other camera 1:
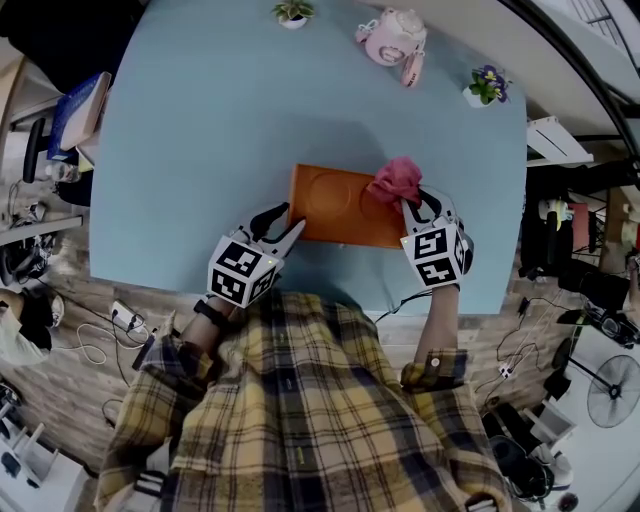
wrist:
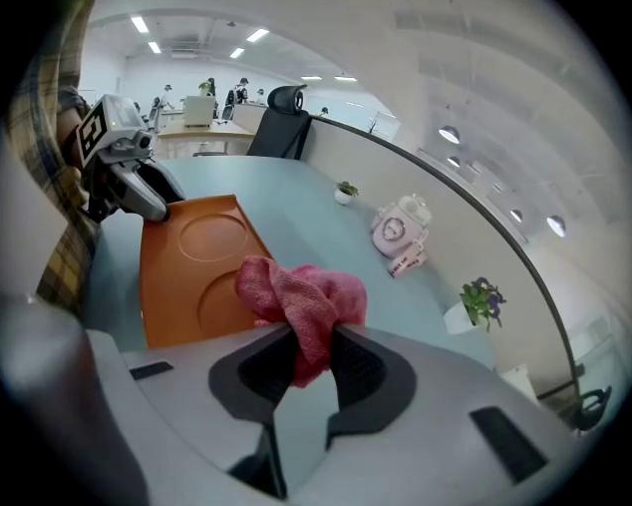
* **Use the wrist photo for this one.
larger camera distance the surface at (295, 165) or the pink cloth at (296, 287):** the surface at (295, 165)
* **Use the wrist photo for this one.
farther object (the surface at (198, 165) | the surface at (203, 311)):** the surface at (198, 165)
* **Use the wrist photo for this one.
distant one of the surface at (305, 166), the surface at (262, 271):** the surface at (305, 166)
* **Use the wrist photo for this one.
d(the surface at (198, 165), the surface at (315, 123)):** 60.4 centimetres
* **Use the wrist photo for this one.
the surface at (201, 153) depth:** 75.7 centimetres
